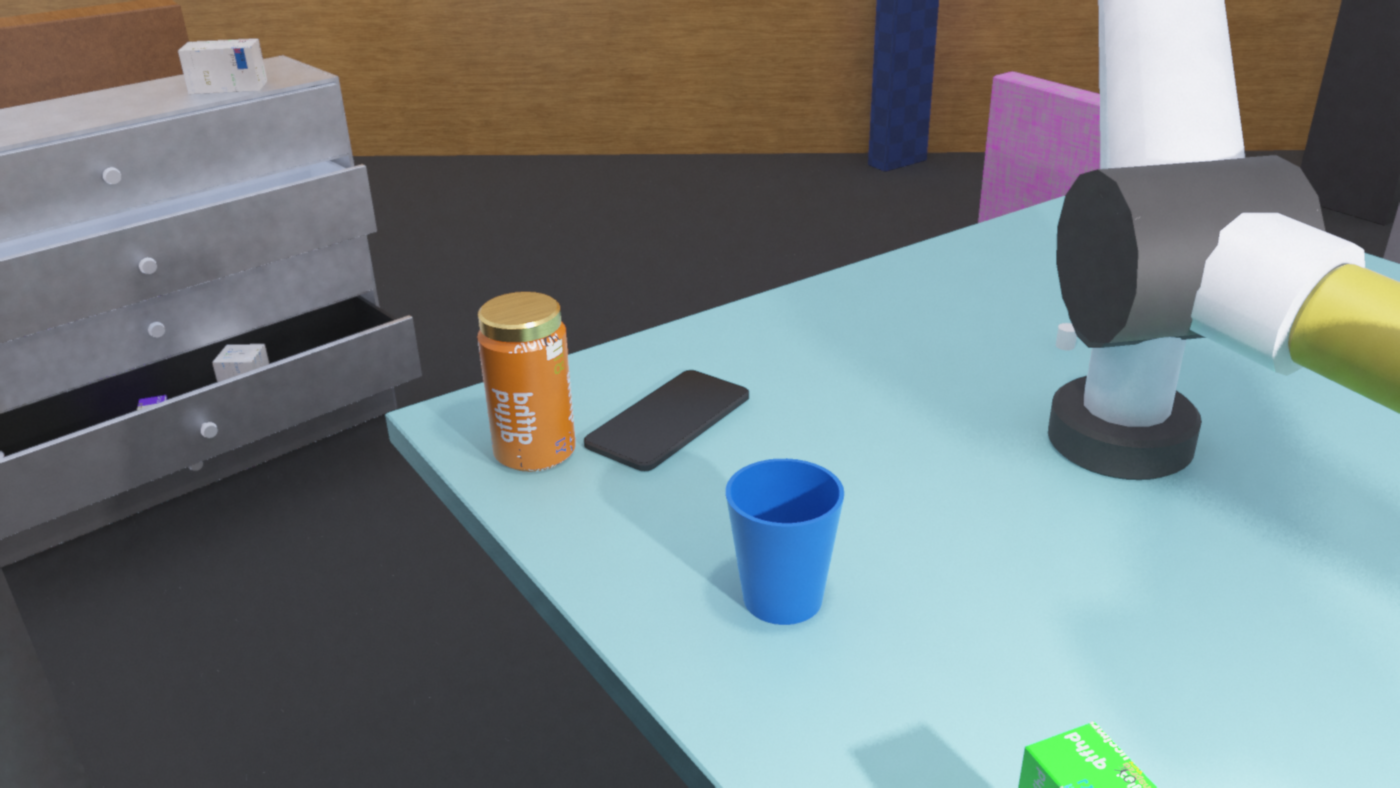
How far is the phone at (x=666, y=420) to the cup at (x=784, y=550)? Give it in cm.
26.4
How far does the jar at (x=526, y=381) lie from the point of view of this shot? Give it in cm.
83.5
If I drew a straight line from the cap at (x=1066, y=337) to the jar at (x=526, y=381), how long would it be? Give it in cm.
49.3
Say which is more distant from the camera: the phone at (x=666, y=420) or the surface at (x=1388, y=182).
surface at (x=1388, y=182)
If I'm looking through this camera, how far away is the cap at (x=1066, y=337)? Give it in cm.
102.5
